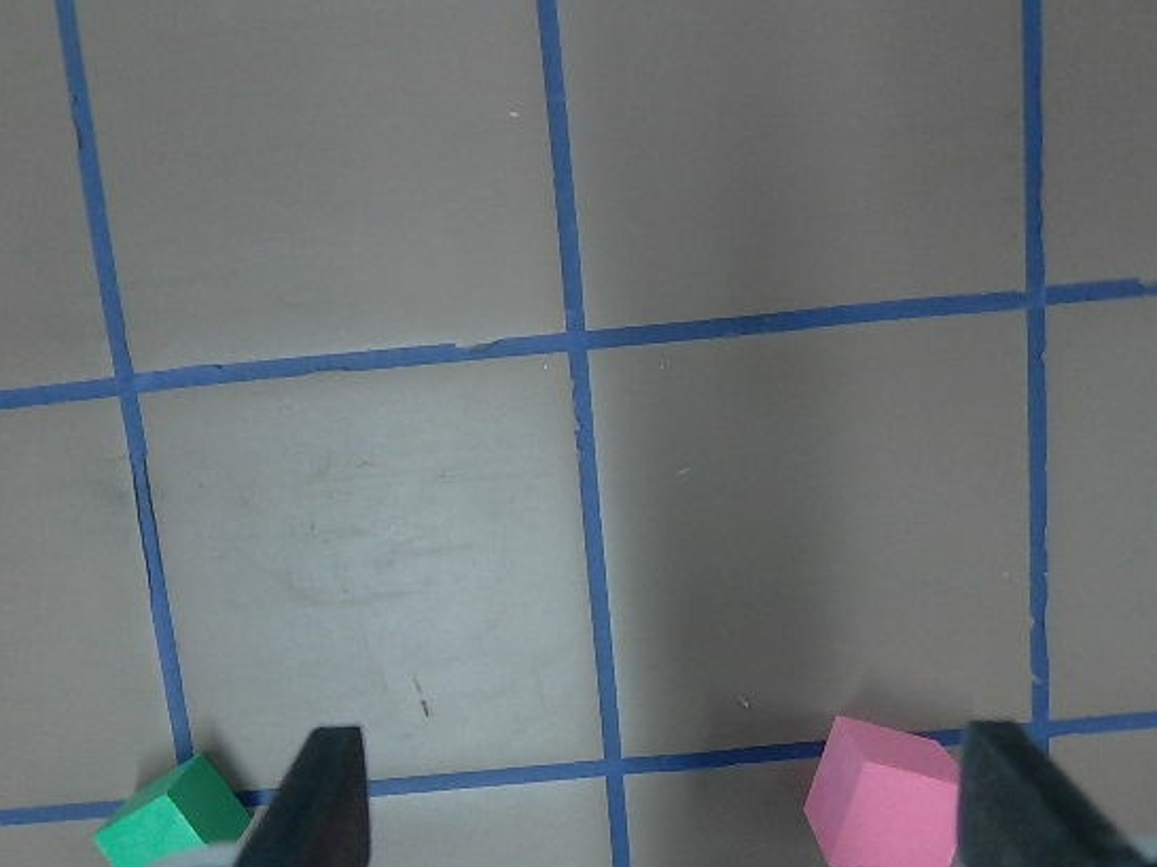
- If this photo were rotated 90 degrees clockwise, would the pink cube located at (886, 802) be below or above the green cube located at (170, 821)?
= below
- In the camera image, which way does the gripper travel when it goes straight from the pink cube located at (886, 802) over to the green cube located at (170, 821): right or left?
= left
